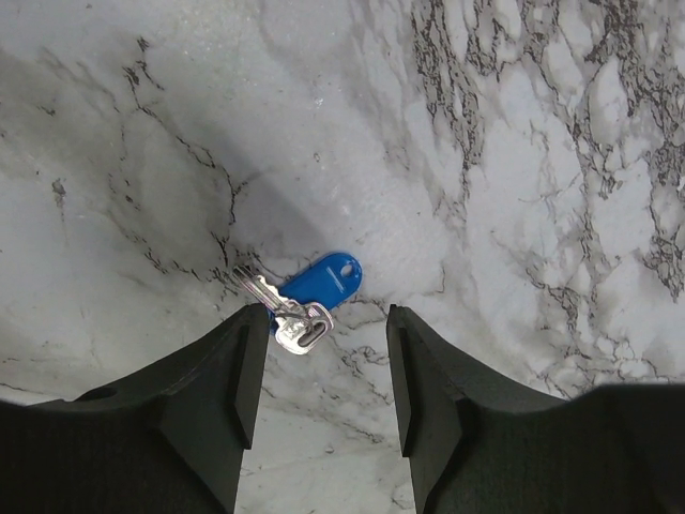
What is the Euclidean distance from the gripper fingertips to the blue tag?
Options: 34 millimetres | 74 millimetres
34 millimetres

